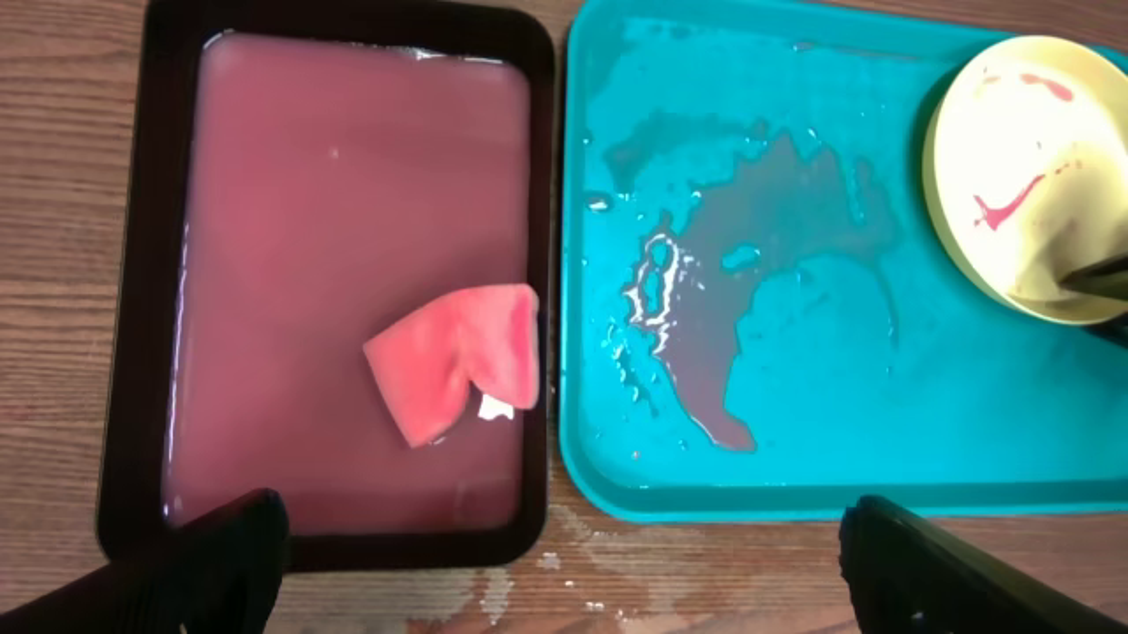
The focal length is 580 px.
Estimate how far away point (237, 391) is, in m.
0.28
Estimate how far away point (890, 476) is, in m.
0.34
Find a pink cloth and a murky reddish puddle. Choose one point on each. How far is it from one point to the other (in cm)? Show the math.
Pink cloth: pixel (460, 360), depth ≈ 26.6 cm
Murky reddish puddle: pixel (741, 265), depth ≈ 33.4 cm
Difference in the image plane ≈ 15.9 cm
Depth difference = 33.4 − 26.6 = 6.8 cm
Straight-line distance = √(difference in the image plane² + depth difference²) = √(15.9² + 6.8²) = 17.3 cm
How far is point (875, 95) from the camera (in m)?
0.36
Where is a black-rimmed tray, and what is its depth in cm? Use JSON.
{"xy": [124, 354], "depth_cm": 24.7}
